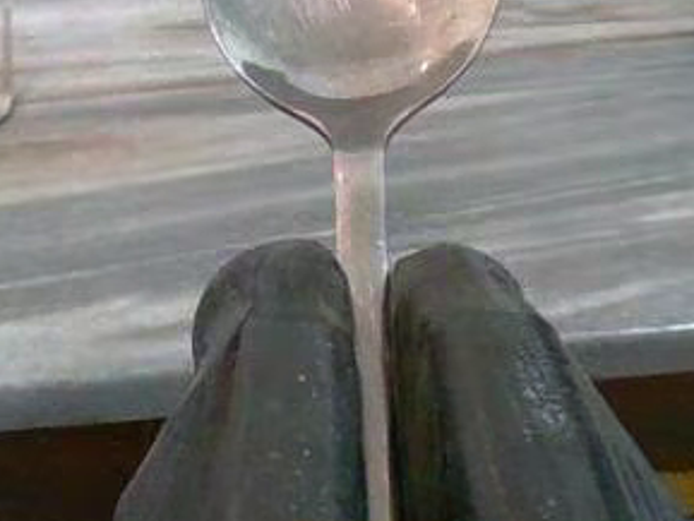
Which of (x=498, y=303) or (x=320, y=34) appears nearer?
(x=498, y=303)

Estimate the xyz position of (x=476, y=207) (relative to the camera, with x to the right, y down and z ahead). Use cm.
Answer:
(4.3, -1.8, 32.9)

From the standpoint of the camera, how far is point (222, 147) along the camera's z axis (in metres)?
0.357

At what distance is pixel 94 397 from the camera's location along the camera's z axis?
0.251 meters

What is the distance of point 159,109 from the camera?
38.4 centimetres

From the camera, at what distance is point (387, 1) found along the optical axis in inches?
4.71

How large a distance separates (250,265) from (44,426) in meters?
0.169

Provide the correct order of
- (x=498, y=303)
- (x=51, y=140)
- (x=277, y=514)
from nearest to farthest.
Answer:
(x=277, y=514), (x=498, y=303), (x=51, y=140)

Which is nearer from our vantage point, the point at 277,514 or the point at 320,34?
the point at 277,514

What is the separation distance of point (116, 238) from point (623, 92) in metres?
0.234

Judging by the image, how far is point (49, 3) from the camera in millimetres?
493

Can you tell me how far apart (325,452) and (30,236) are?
0.255 m

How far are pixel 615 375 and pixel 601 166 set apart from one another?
103 mm

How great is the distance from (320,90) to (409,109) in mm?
11

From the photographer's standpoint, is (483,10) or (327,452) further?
(483,10)

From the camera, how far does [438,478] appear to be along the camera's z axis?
68 mm

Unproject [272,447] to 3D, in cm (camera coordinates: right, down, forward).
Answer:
(-0.5, 1.2, 6.5)

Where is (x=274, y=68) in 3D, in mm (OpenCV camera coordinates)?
(-9, -25, 124)

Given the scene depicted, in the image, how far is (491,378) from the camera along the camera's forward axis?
0.072 meters

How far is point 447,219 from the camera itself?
12.58 inches

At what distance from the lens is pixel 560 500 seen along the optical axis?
0.203 ft

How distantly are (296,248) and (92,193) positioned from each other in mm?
234

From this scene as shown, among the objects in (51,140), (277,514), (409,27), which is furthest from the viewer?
(51,140)
